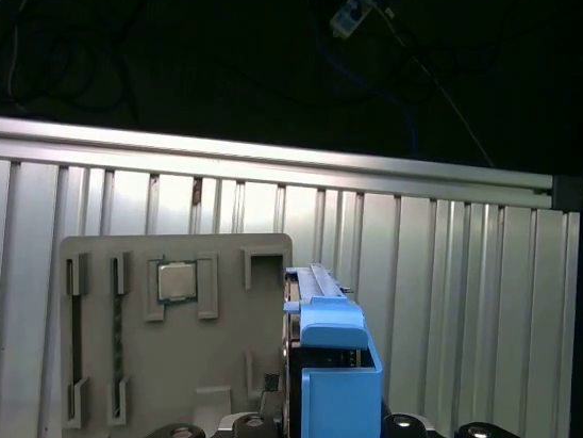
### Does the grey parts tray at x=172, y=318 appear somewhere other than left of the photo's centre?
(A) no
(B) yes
(A) no

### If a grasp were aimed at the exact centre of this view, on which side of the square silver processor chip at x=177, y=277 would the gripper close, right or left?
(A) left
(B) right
(B) right

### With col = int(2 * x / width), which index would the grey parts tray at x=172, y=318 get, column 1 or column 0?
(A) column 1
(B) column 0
(B) column 0

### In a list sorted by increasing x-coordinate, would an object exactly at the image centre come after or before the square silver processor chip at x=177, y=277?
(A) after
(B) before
(A) after

